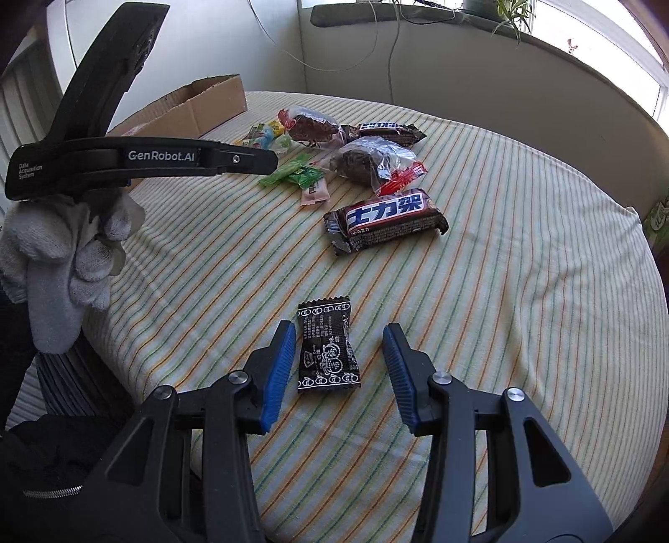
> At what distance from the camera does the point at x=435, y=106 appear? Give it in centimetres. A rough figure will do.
54 centimetres
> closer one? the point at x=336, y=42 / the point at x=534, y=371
The point at x=534, y=371
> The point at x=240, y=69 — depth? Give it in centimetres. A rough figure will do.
46 centimetres
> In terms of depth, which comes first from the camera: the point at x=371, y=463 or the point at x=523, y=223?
The point at x=371, y=463
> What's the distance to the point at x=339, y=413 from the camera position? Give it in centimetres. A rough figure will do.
10 centimetres
